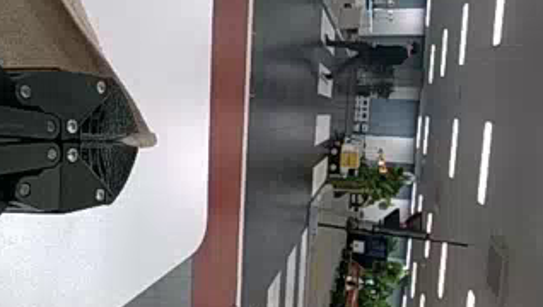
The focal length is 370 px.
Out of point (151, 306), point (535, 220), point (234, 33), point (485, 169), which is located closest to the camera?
point (151, 306)

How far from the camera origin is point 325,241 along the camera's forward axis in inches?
339.59

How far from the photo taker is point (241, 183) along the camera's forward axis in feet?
10.401

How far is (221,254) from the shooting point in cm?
286.8

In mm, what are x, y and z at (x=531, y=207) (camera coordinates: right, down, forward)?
(2790, 574, 4047)

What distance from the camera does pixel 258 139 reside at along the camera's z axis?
11.606 ft

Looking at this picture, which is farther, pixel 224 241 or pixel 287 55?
pixel 287 55

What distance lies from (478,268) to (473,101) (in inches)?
115.88

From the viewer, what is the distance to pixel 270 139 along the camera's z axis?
3.926 meters

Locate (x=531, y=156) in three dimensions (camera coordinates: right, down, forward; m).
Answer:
(2.858, 0.025, 4.124)

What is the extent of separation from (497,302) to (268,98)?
13.060 ft

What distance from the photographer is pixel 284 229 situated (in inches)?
191.62

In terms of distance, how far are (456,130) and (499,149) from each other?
2.793m

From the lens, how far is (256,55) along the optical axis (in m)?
3.317

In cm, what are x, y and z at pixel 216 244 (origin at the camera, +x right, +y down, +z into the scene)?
(-41.2, 67.2, 275.6)

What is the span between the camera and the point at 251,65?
3206 millimetres

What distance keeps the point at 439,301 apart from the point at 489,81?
16.356 feet

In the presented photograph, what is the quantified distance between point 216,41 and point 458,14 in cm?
806.6

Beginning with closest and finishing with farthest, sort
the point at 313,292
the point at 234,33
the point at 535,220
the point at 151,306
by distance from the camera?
1. the point at 151,306
2. the point at 234,33
3. the point at 535,220
4. the point at 313,292

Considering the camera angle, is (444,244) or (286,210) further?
(444,244)

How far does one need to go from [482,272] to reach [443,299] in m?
2.860

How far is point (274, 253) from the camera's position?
4425 millimetres

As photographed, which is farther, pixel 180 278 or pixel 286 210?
pixel 286 210
